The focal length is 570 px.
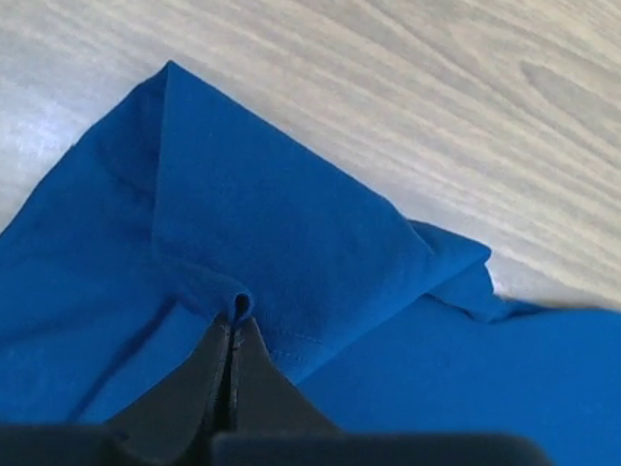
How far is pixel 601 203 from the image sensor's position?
1.033 feet

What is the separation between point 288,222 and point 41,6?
13.6 centimetres

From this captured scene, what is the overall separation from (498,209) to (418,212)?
0.04 metres

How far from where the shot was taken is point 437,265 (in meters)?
0.27

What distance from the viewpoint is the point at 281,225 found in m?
0.26

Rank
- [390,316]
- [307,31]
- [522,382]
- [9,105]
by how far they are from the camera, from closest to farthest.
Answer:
[9,105] → [307,31] → [390,316] → [522,382]

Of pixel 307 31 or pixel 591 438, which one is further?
pixel 591 438

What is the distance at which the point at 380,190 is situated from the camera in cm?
27.6

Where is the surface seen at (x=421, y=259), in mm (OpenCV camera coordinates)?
(50, 12, 265)

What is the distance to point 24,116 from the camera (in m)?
0.23

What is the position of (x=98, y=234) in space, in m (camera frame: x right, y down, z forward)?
(-0.089, 0.001, 0.235)

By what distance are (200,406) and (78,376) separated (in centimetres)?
17.6

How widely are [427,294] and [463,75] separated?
10.7 centimetres

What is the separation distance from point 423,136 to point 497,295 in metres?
0.09

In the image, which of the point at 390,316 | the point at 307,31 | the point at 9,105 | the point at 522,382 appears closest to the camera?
the point at 9,105

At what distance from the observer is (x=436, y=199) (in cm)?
28.5

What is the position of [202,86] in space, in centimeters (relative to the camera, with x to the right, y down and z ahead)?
(-4.6, -6.2, 24.4)

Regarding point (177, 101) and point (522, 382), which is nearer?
point (177, 101)

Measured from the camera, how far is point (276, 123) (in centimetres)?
25.8

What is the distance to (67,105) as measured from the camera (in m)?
0.23

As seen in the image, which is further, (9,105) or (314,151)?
(314,151)

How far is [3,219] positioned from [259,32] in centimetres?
13.5

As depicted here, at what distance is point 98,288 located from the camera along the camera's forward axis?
9.29 inches
